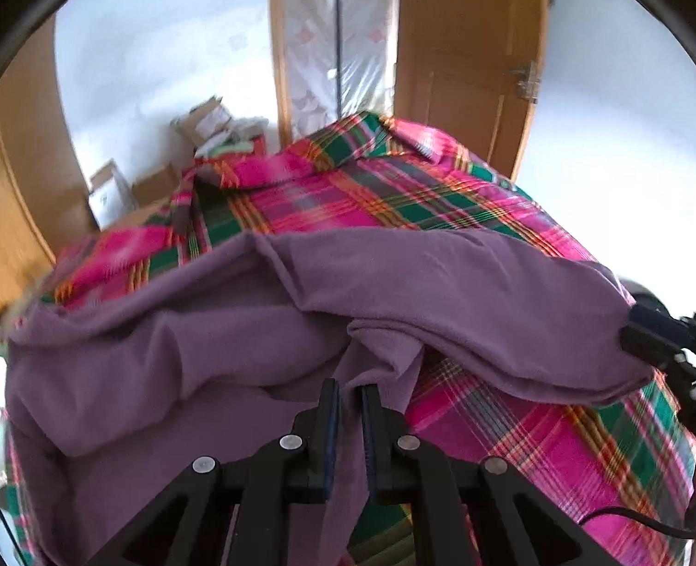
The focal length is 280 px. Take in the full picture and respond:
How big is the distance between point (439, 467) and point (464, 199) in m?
0.340

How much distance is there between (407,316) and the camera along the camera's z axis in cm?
13.6

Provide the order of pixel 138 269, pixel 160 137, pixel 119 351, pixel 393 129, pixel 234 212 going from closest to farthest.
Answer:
1. pixel 119 351
2. pixel 138 269
3. pixel 234 212
4. pixel 393 129
5. pixel 160 137

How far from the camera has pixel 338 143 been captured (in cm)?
35.9

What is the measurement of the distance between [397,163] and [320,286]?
320 millimetres

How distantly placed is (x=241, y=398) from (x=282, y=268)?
84 millimetres

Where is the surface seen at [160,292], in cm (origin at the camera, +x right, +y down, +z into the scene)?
(-12.5, 0.3, 16.0)

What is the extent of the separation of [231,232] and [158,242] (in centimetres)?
9.2

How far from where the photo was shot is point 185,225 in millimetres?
277

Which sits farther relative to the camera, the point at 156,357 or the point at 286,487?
the point at 156,357

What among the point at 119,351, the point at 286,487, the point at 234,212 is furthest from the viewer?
the point at 234,212

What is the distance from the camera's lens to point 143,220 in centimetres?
30.6

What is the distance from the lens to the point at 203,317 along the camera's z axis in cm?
14.9

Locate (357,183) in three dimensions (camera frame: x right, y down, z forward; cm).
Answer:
(1.2, -13.2, 35.6)

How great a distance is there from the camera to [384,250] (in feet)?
0.554

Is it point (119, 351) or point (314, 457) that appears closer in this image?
point (314, 457)

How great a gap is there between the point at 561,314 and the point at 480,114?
1245 mm

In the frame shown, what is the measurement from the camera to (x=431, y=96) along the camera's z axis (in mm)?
1263

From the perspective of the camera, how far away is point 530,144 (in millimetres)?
1064

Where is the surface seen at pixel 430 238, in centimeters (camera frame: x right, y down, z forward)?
(5.3, -3.0, 17.8)

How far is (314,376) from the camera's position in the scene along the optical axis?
0.163m

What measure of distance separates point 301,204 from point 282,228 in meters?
0.051

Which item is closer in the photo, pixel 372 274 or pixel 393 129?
pixel 372 274
